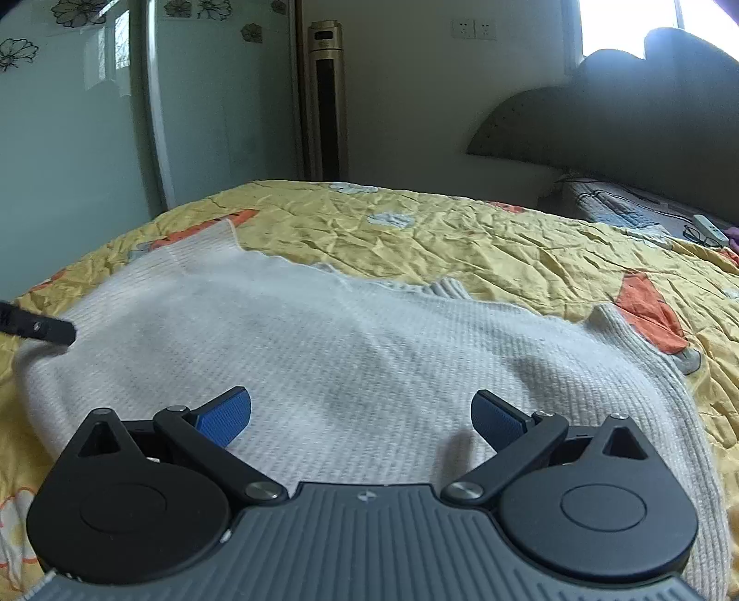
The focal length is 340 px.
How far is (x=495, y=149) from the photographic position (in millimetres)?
1170

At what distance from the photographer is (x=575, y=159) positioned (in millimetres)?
1054

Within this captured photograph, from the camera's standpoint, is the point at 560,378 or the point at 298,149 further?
the point at 298,149

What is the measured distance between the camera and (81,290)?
0.325m

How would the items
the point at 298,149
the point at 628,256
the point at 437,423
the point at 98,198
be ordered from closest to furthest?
the point at 437,423 < the point at 628,256 < the point at 98,198 < the point at 298,149

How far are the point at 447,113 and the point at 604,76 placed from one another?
0.678 meters

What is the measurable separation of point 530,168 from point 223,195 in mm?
1121

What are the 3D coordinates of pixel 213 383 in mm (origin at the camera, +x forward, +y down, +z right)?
(182, 43, -87)

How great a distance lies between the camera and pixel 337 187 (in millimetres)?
657

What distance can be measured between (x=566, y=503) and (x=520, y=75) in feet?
4.714

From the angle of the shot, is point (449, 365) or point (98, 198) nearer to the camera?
point (449, 365)

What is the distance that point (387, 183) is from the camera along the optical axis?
1.404 metres

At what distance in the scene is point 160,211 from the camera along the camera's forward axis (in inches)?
34.85

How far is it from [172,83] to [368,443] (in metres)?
1.101

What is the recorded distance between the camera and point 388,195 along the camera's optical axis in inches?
23.91

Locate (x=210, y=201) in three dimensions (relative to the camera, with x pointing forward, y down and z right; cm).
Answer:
(61.8, -21.7, -30.8)

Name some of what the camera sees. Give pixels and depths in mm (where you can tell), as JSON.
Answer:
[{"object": "glass wardrobe door", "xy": [69, 139]}, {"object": "tall tower fan", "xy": [326, 102], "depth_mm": 1120}, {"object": "sweater", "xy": [347, 342], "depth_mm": 213}]

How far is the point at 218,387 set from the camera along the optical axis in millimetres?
179
